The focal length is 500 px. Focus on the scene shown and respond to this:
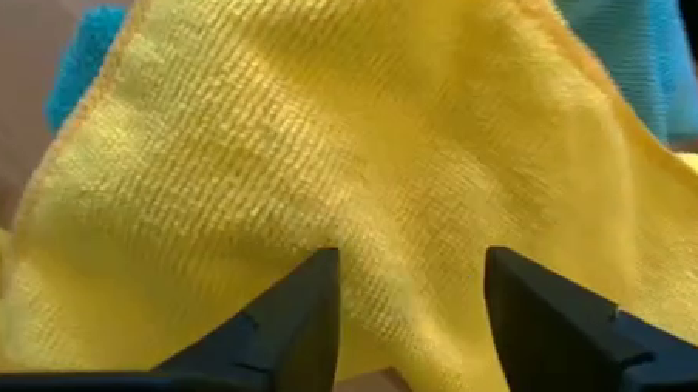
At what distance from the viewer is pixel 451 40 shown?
0.373 ft

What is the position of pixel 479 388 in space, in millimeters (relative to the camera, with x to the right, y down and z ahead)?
(35, 52, 135)

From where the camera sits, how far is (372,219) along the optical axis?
0.376 ft

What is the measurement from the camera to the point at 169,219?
0.108 m

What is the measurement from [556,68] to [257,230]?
0.080 meters

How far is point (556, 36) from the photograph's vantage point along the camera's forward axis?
0.117m

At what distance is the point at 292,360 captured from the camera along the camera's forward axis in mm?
66

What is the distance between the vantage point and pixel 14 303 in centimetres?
12.5

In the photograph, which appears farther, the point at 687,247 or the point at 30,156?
the point at 30,156

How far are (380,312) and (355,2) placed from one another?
2.70 inches

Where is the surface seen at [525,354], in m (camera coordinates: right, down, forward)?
(0.030, 0.027, 0.084)

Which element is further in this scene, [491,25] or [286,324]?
[491,25]

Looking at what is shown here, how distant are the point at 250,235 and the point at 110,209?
0.031 m

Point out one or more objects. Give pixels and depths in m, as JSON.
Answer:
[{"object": "yellow towel", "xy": [363, 122], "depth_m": 0.113}]

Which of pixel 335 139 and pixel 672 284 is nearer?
pixel 335 139

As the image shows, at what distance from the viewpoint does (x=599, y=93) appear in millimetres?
124

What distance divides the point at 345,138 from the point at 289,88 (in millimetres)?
16

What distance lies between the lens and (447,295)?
0.127 m
